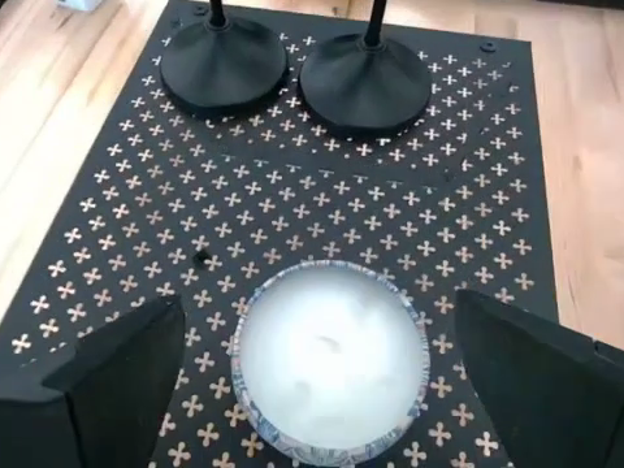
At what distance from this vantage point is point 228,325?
0.16 meters

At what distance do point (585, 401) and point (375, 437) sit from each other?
0.227 ft

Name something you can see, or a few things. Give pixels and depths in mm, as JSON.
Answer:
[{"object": "white candle", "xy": [326, 358], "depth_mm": 135}, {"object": "perforated tray", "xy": [126, 195], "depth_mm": 189}]

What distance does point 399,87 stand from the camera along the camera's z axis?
0.688 ft

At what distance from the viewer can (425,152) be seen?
0.685 ft

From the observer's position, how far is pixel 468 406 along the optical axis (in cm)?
15.7

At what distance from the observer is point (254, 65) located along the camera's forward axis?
0.21 metres

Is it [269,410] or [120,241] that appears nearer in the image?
[269,410]

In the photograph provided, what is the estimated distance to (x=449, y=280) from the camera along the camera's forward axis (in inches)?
7.03

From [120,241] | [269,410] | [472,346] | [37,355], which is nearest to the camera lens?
[472,346]

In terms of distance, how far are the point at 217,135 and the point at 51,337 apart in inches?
4.60

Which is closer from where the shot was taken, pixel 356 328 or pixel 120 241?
pixel 356 328

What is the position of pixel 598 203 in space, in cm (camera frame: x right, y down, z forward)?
(24.3, -2.6, 37.1)

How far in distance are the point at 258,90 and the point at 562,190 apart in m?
0.30

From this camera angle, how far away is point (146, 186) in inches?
7.54

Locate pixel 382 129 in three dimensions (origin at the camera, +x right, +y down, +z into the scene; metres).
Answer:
(0.034, -0.051, 0.207)

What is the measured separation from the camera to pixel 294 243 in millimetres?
183
